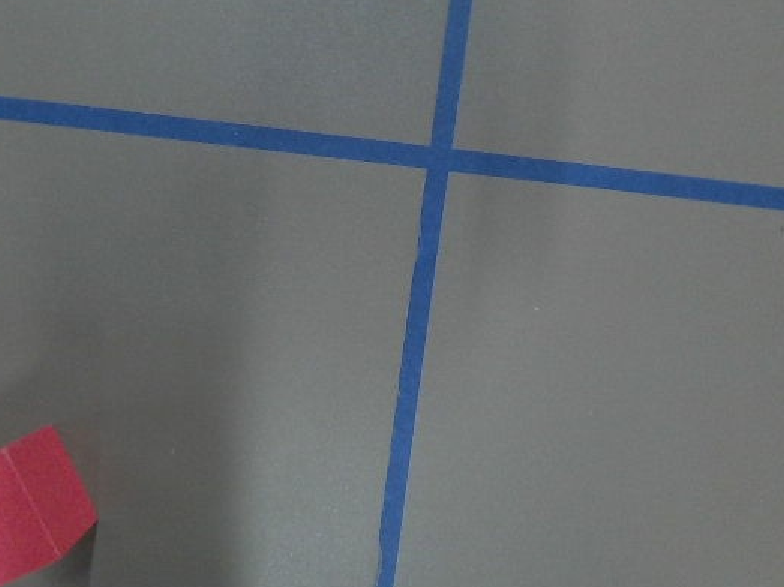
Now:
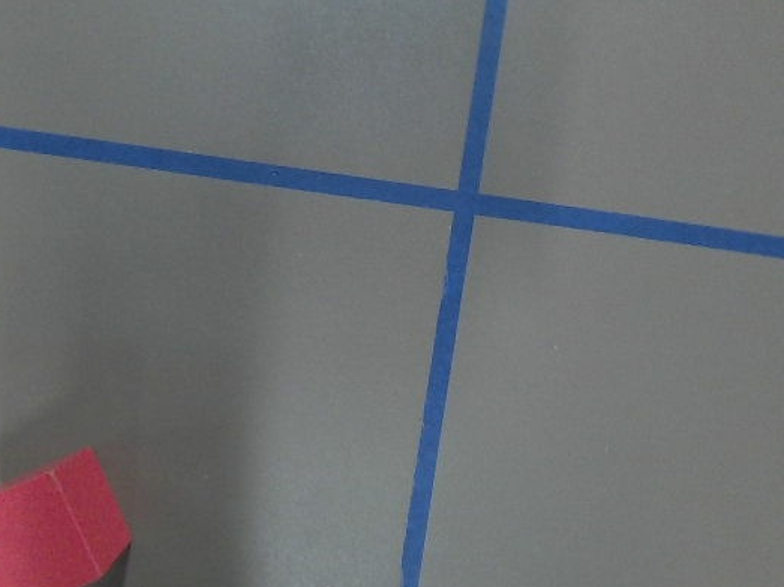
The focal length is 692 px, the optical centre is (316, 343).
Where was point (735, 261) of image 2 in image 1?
[722, 215]
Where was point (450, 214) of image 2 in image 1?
[423, 172]
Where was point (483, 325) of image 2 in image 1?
[459, 288]
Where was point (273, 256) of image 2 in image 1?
[238, 220]
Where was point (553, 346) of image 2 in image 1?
[533, 309]
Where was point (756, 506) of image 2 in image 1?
[746, 471]
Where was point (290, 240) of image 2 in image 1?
[254, 203]
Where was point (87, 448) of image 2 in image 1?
[49, 425]
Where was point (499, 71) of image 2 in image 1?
[472, 17]
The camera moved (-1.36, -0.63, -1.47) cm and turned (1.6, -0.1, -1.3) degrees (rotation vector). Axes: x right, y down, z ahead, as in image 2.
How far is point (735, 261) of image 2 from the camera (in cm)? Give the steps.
In image 1: (722, 215)
Lens distortion: small
Without the rotation = (722, 215) rotated by (-1.6, 0.1, 1.3) degrees = (724, 244)
Disparity in y = 244 - 261 = -17 px
Pixels from centre = 244 - 343 = -99 px
Depth = (focal length × move down - pixels from centre × move ahead) / disparity = (692 × (-0.63) - (-99) × (-1.47)) / (-17) = (-435.96 - 145.53) / (-17) = -581.49 / (-17) = 34.2 cm
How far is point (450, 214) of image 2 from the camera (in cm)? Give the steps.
In image 1: (423, 172)
Lens distortion: small
Without the rotation = (423, 172) rotated by (-1.6, 0.1, 1.3) degrees = (427, 195)
Disparity in x = 427 - 450 = -23 px
Pixels from centre = 427 - 316 = 111 px
Depth = (focal length × move right - pixels from centre × move ahead) / disparity = (692 × (-1.36) - 111 × (-1.47)) / (-23) = (-941.12 - (-163.17)) / (-23) = -777.95 / (-23) = 33.8 cm
